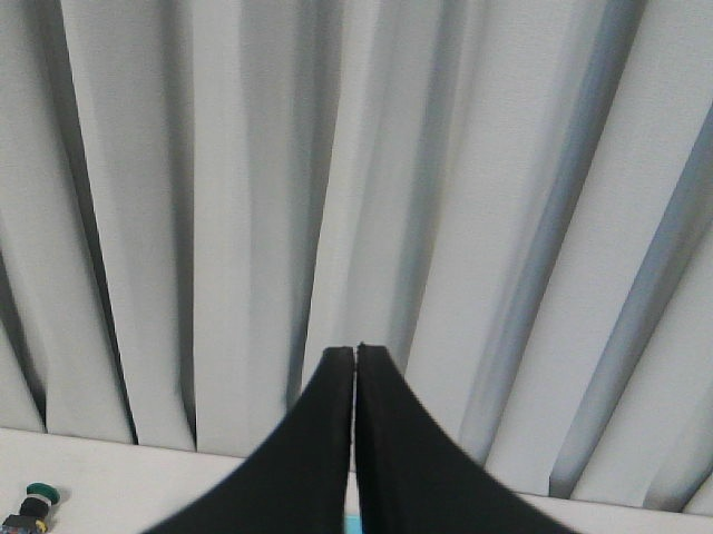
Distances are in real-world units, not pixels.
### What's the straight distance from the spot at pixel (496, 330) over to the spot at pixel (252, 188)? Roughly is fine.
289 mm

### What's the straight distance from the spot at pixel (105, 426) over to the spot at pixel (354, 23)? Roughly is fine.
583 mm

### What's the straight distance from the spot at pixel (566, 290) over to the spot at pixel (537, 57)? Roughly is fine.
223 mm

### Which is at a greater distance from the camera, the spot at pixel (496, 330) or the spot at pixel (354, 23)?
The spot at pixel (496, 330)

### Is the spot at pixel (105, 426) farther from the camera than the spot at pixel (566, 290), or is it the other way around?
The spot at pixel (105, 426)

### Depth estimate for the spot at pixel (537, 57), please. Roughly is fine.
424 mm

